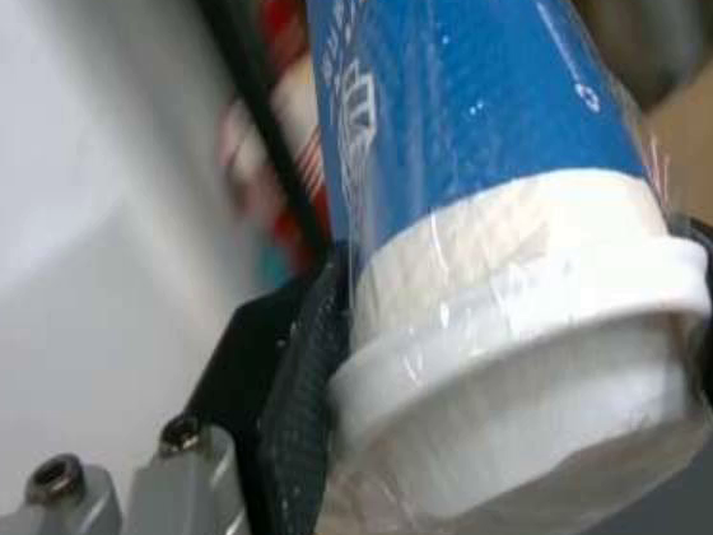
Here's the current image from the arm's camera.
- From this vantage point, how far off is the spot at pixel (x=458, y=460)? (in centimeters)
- Looks like 9.8 cm.
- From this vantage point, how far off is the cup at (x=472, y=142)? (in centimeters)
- Looks like 10.9 cm.
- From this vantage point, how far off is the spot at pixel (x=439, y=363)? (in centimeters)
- Looks like 9.2 cm.
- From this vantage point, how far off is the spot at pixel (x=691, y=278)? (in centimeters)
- Looks like 9.4 cm.
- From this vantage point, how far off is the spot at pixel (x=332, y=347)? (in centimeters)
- Looks like 11.3 cm.
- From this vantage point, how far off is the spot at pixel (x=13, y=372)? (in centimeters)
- Looks like 44.8 cm.
